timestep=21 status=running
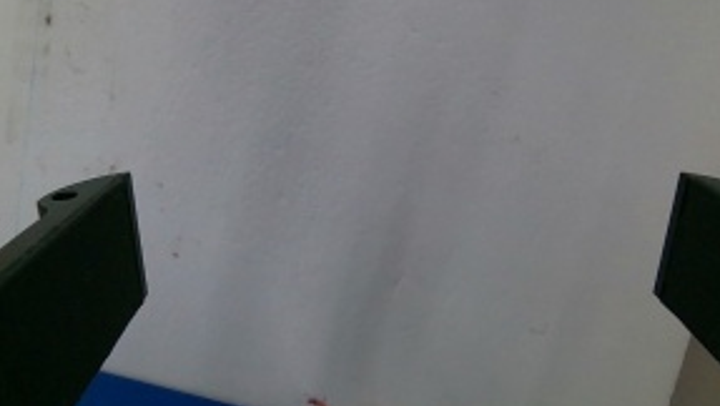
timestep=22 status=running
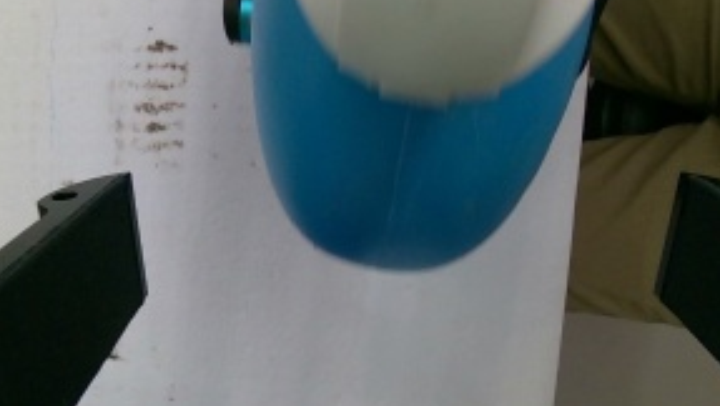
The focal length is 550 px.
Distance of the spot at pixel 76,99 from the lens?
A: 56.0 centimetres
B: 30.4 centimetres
B
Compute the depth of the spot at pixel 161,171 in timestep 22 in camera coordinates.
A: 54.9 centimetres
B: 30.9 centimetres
B
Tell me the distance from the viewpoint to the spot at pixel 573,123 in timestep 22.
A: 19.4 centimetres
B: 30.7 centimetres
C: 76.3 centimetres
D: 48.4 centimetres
B
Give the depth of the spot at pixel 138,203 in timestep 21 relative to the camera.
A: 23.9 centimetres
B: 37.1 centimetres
A
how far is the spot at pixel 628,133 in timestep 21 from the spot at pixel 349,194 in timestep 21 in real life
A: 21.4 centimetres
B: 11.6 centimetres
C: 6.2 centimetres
B
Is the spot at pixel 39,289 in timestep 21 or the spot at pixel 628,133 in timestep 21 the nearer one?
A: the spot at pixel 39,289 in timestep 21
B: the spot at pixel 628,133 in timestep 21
A
